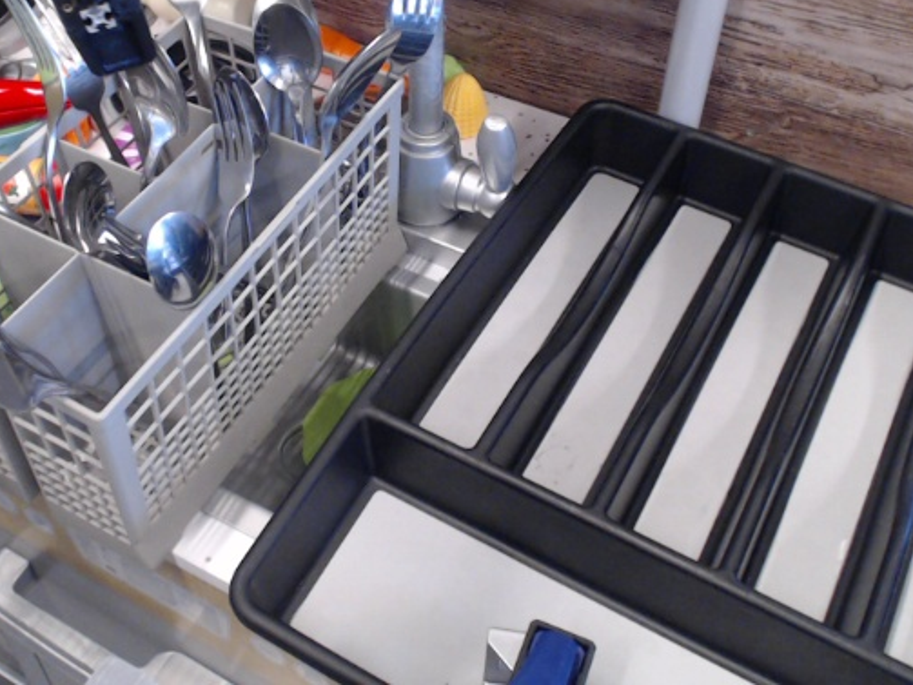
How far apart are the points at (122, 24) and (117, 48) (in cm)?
1.1
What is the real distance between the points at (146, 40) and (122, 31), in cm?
1.0
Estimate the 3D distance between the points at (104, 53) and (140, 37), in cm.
1.9
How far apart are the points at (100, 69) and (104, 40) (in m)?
0.012
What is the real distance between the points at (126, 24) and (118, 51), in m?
0.013
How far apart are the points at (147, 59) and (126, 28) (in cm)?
1.5
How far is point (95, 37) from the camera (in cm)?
42.3
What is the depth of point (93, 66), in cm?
42.6
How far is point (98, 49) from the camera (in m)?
0.428
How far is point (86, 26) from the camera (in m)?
0.397
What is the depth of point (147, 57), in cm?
43.1
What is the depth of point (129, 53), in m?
0.433
